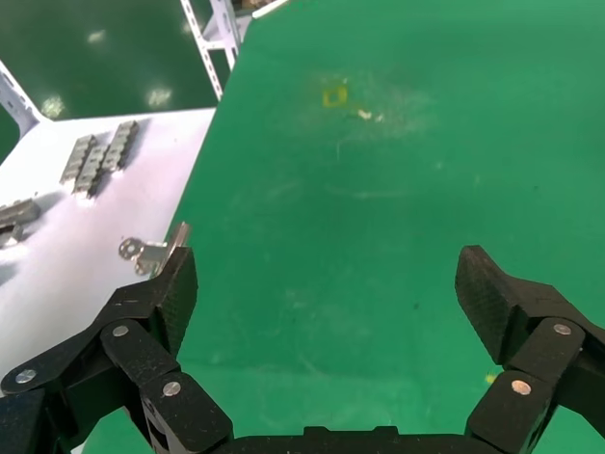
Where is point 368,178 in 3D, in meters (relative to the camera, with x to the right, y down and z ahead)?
(0.069, -0.050, 0.443)

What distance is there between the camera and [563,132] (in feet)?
1.455

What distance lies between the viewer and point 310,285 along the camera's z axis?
1.218 feet

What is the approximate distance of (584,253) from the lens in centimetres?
35.4

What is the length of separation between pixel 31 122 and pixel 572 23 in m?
0.933

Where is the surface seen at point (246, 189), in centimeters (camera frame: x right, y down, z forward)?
(-6.2, -4.1, 45.9)

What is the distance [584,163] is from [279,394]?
14.32 inches

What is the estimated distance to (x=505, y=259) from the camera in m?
0.361

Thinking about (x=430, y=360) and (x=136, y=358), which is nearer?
(x=136, y=358)

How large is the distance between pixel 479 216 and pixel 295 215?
0.575 ft

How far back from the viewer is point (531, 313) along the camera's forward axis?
0.373 ft

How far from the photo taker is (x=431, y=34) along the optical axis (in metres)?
0.595

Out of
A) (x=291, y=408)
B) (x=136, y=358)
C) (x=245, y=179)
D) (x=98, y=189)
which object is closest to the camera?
(x=136, y=358)

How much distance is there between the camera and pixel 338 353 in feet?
1.083

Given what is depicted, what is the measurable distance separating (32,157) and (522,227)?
2.633 ft

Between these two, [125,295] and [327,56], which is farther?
[327,56]

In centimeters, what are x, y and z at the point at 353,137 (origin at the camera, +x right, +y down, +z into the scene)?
(5.8, -10.3, 48.6)

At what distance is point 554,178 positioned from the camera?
0.407 meters

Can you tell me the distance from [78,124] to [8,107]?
129 millimetres

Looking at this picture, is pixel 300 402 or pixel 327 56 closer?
pixel 300 402

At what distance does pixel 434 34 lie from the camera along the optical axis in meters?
0.593

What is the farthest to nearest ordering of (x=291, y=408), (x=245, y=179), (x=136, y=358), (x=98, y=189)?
1. (x=98, y=189)
2. (x=245, y=179)
3. (x=291, y=408)
4. (x=136, y=358)

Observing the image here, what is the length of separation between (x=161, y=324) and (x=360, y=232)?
0.296m
